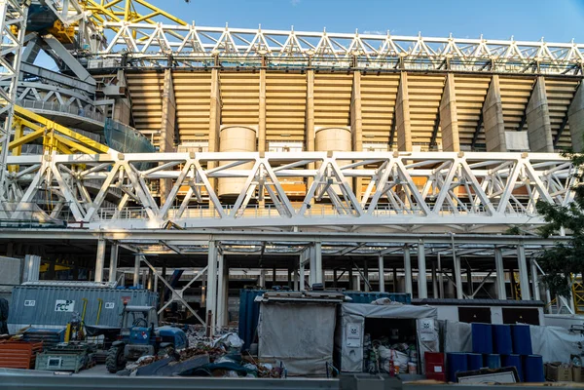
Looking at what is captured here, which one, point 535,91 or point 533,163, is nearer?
point 533,163

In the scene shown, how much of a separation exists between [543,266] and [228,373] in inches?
537

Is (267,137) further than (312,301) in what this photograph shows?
Yes

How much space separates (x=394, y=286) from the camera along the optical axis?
39562 mm

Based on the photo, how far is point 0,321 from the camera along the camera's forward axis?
19938mm

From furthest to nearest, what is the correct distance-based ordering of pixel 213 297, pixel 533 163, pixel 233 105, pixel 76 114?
pixel 233 105 → pixel 76 114 → pixel 533 163 → pixel 213 297

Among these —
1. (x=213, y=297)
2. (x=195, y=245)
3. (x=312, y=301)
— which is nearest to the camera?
(x=312, y=301)

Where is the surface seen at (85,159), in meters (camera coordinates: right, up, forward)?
(-14.68, 2.52, 31.45)

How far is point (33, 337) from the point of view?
1738 centimetres

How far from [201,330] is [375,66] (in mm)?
37496

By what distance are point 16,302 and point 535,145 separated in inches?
2072

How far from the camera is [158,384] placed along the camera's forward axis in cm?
348

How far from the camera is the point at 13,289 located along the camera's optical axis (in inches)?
804

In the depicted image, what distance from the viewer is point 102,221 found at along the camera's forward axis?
31.4 m

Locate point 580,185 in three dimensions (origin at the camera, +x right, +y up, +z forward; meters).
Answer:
(11.32, 0.36, 17.38)

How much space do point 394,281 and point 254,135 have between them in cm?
2463

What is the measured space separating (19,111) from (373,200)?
2913 centimetres

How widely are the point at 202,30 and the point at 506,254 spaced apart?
4334 centimetres

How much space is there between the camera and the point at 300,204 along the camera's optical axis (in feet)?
174

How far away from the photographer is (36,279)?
23844 mm

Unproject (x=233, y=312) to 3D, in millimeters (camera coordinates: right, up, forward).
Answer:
(-5801, -11555, 43656)

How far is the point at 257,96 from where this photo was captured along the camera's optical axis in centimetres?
5288

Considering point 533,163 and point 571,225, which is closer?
point 571,225
